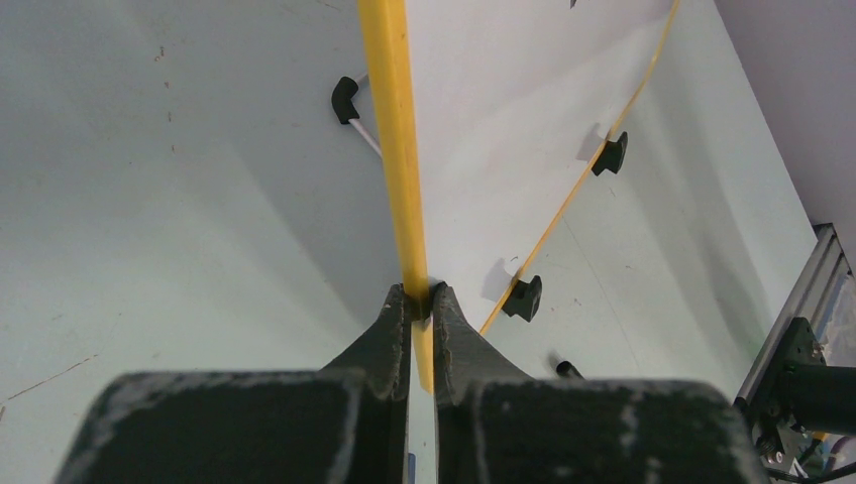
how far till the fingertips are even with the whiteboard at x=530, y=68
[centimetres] 5.4
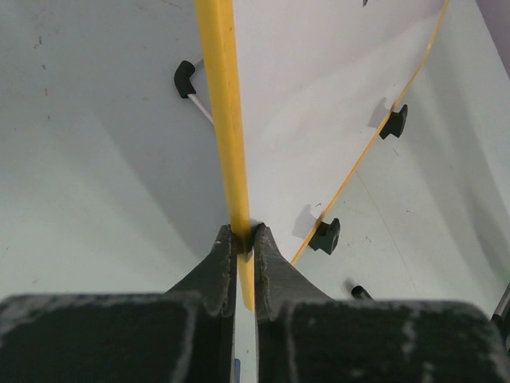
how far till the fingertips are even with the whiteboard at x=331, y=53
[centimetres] 5.4
